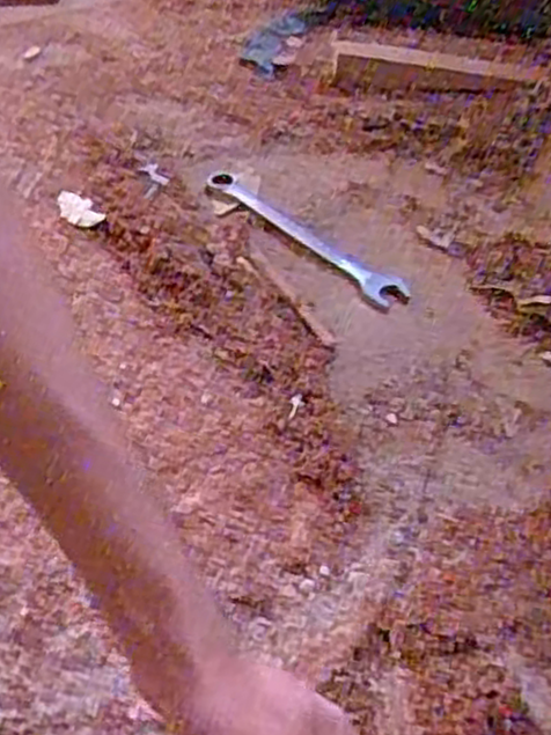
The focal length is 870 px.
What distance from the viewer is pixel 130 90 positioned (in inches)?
31.10

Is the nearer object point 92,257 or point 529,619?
point 529,619

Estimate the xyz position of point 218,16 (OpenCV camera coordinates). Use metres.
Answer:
(-0.059, -0.363, 0.877)

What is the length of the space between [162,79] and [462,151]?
28.4cm

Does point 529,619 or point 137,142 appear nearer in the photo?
point 529,619

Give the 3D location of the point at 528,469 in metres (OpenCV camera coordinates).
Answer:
(0.168, 0.067, 0.592)

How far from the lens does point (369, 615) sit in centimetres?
51.5

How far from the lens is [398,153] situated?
76.7 cm

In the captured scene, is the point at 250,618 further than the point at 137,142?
No

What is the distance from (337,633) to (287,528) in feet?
0.227

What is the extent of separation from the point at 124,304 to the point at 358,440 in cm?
20.2

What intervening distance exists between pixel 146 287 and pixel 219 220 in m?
0.090

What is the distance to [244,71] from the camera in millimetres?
819

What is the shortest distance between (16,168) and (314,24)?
0.344 meters

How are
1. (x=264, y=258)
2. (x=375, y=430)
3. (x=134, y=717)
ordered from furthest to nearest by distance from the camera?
(x=264, y=258) > (x=375, y=430) > (x=134, y=717)

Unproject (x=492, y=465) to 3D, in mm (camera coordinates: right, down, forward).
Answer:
(144, 65, 591)

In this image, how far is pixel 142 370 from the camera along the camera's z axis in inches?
24.23

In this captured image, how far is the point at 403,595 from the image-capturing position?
0.521 metres

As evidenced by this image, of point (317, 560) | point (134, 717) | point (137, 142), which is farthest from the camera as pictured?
point (137, 142)

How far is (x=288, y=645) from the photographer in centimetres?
50.6

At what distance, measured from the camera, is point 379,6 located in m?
0.861

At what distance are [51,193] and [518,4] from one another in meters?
0.498

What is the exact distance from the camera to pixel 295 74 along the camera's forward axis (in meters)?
0.811
